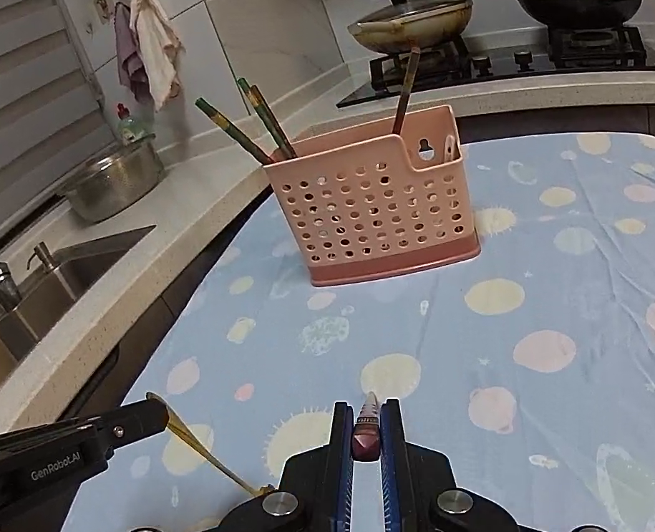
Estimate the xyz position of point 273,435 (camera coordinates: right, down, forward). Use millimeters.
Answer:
(-44, 131, 327)

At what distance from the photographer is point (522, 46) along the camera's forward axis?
1057mm

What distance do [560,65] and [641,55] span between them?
0.651ft

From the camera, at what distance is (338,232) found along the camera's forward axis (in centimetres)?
44.2

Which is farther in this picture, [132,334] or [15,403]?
[132,334]

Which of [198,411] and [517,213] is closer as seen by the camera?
[198,411]

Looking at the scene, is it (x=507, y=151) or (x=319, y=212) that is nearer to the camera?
(x=319, y=212)

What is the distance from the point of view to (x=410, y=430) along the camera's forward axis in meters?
0.288

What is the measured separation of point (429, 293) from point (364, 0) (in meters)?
1.193

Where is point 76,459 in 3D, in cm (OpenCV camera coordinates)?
(-9.6, 6.9, 13.5)

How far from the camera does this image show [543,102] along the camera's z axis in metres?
0.687

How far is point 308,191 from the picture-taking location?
420 millimetres

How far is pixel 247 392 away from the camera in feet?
1.238

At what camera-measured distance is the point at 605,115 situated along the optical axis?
653 mm

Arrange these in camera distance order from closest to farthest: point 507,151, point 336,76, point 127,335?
point 127,335, point 507,151, point 336,76

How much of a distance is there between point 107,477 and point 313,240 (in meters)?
0.311

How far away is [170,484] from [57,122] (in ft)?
3.477

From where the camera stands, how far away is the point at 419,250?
0.436 meters

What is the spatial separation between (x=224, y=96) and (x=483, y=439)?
924 mm

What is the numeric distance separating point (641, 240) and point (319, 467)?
0.415m

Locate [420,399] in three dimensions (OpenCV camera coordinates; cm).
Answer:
(6.7, 9.7, 30.8)

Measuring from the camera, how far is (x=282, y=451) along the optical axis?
1.017 feet

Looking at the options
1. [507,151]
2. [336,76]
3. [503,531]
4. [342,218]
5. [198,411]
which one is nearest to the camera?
[503,531]
